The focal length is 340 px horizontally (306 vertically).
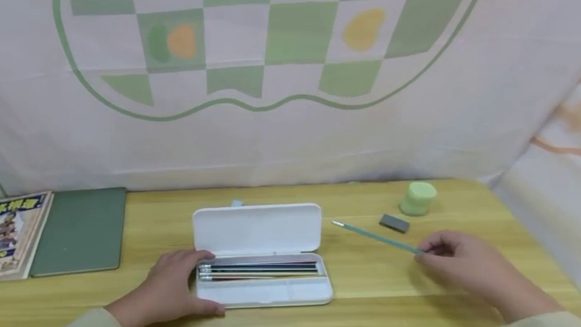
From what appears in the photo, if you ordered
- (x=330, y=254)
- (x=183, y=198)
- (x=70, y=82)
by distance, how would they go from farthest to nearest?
(x=183, y=198), (x=330, y=254), (x=70, y=82)

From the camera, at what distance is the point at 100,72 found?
461 millimetres

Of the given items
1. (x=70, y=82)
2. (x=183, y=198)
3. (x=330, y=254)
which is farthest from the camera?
(x=183, y=198)

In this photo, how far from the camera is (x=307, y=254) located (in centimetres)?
57.1

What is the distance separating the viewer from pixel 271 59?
1.695ft

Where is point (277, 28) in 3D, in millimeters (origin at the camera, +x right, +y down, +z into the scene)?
(-20, -196, 486)

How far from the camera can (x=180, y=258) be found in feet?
1.594

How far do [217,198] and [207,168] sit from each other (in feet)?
0.243

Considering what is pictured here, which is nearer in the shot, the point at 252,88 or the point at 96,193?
the point at 252,88

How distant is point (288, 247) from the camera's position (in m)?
0.560

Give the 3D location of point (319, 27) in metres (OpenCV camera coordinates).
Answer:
(0.033, -0.194, 0.492)

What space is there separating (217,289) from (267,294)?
2.97 inches

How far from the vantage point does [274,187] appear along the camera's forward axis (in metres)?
0.722

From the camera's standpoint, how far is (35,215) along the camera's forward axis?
0.546m

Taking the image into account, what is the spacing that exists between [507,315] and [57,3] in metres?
0.666

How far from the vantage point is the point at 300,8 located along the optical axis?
0.472m

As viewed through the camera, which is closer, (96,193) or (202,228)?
(202,228)

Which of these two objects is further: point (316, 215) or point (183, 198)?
point (183, 198)

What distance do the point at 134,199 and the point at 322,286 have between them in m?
0.396

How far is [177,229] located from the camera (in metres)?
0.584

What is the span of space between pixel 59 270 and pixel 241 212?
322mm

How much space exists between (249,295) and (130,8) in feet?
1.512

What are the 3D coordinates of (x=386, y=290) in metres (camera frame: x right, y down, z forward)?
(0.144, 0.216, 0.552)
